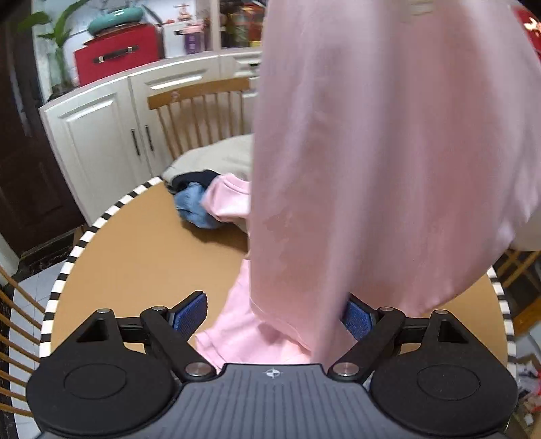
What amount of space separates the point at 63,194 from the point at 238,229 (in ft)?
5.30

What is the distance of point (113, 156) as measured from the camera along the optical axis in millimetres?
1012

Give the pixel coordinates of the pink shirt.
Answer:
(388, 152)

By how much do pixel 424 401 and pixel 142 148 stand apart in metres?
1.31

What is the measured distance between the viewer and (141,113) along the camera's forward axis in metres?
0.95

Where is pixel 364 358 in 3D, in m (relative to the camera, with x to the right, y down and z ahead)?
(0.026, 0.037, 0.064)

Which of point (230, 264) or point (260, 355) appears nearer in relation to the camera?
point (260, 355)

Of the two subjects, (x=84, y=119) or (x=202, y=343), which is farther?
(x=84, y=119)

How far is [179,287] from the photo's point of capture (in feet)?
1.20

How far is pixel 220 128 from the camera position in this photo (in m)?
1.18

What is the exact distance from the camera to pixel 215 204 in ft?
1.32

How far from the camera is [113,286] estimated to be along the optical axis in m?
0.36

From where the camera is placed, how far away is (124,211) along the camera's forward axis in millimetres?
514

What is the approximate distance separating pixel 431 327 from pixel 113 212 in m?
0.63

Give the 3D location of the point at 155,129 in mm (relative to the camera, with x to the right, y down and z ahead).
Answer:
(-573, -495, 1038)

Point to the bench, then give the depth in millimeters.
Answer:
[142, 250], 425 millimeters

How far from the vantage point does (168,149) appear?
1.13 metres

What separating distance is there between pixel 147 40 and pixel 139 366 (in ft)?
4.38

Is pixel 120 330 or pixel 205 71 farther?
pixel 205 71
